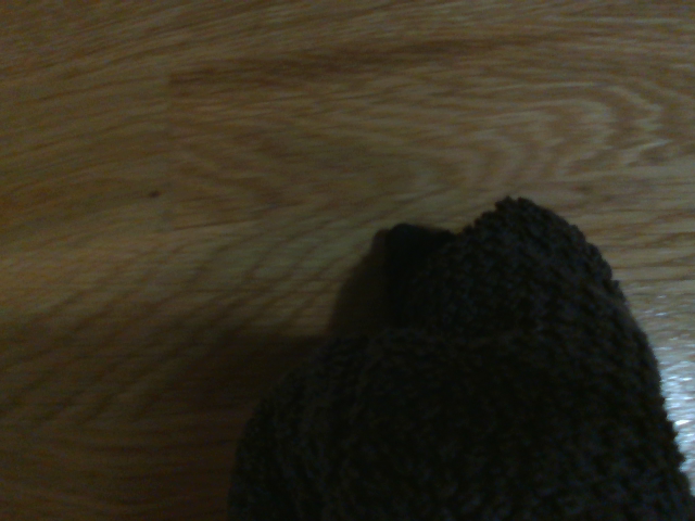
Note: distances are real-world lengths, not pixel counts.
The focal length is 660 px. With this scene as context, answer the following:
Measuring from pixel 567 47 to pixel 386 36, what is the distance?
0.178 ft

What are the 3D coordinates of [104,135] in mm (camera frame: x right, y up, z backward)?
(-72, 35, -195)

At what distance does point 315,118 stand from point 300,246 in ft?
0.127

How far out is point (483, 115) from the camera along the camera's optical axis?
7.66 inches

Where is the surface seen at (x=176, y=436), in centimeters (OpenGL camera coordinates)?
(-4.7, -4.9, -17.9)

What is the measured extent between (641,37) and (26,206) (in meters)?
0.187

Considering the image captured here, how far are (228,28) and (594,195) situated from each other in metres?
0.119

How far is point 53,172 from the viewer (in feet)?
0.632

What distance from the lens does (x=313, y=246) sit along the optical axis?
0.617ft

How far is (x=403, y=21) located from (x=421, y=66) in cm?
1.6

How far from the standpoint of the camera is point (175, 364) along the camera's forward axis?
0.600ft

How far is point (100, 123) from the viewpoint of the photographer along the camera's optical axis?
0.641 feet

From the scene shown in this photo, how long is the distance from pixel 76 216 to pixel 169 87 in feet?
0.153

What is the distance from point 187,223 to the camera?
0.621 ft

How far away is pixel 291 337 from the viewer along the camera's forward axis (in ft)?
0.603

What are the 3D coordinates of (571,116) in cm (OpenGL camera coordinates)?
(6.5, 4.0, -19.4)

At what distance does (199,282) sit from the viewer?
0.612ft

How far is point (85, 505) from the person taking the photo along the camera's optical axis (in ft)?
0.578
